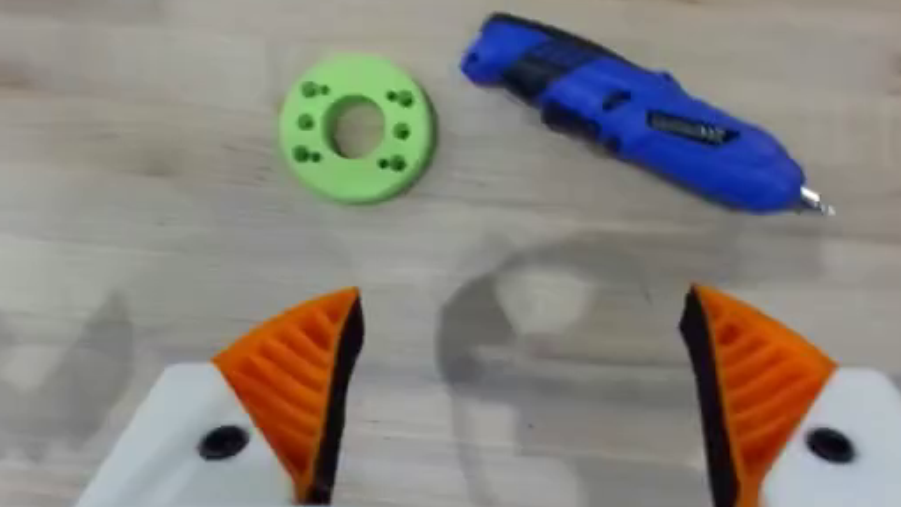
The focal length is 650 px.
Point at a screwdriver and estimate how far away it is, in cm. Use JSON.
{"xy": [606, 101], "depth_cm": 35.8}
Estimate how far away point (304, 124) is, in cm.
38.9
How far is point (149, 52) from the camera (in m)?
0.405
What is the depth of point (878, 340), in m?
0.389
